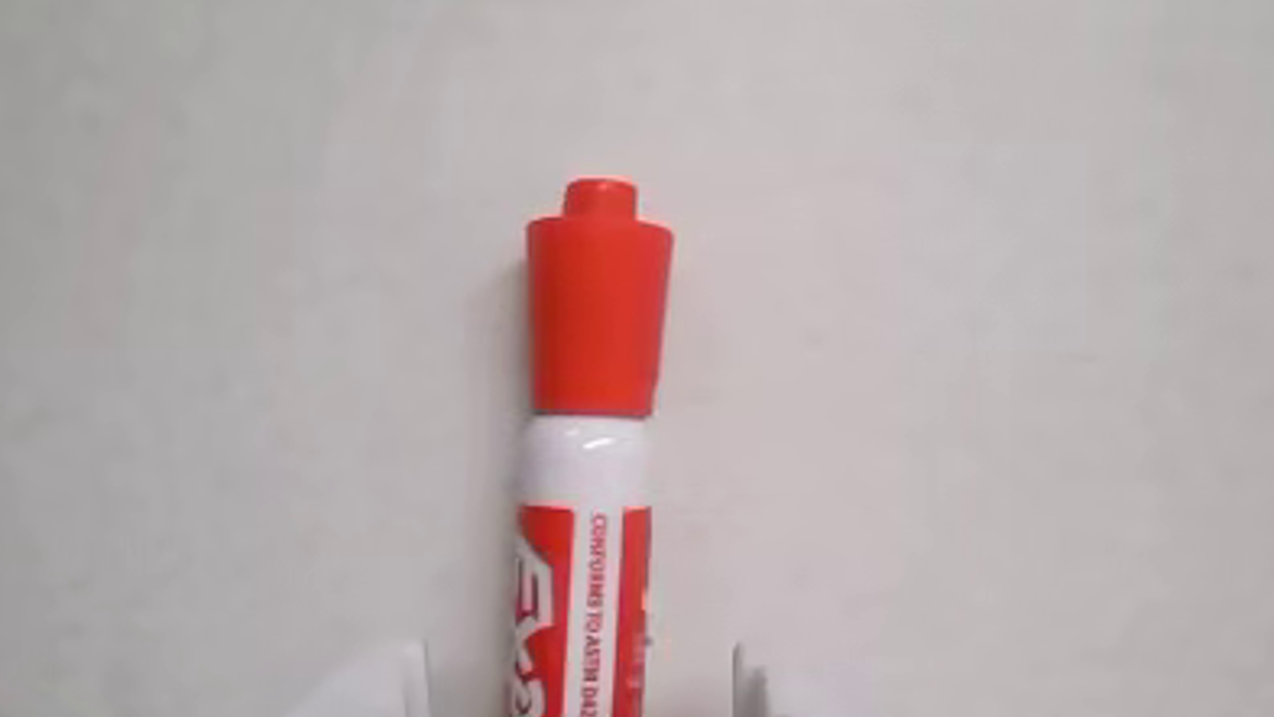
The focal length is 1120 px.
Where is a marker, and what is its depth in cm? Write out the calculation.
Position in the image: (594, 261)
Edge pixels: (509, 659), (645, 666)
Span in the image = √((645 - 509)² + (666 - 659)²) = 136 px
Real span ≈ 1.8 cm
Depth = focal length · real span / span in the image = 1120 · 1.8 / 136 = 14.8 cm
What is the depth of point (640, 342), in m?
0.15
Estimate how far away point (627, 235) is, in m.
0.14
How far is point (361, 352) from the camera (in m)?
0.16
